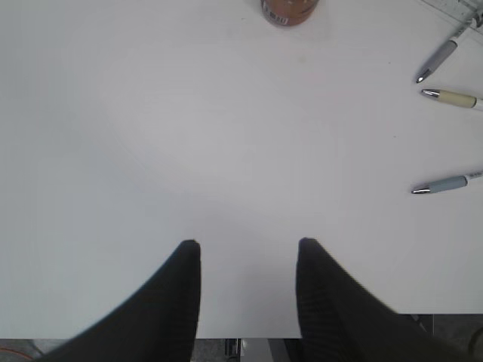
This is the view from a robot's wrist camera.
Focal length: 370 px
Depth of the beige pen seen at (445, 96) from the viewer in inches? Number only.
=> 15.1
